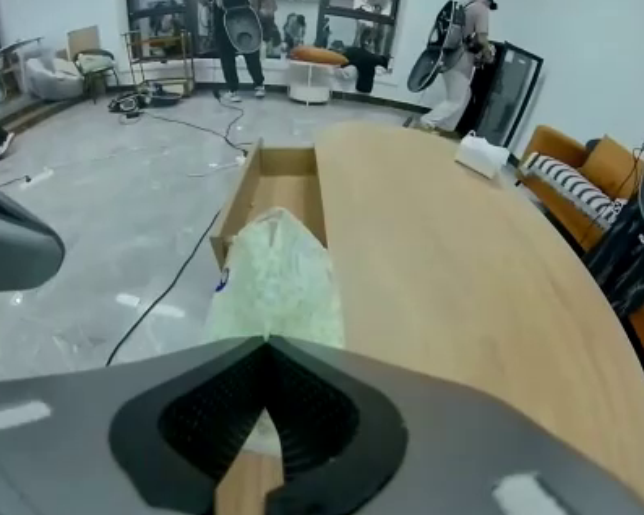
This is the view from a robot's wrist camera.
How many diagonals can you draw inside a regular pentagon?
A regular pentagon has five diagonals.
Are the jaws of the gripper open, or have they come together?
Closed at the tips
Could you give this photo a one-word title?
Workspace
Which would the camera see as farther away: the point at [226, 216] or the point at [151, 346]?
point at [151, 346]
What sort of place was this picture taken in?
It is a bright indoor room with a shiny grey floor, pale walls and a wooden table with an open drawer.
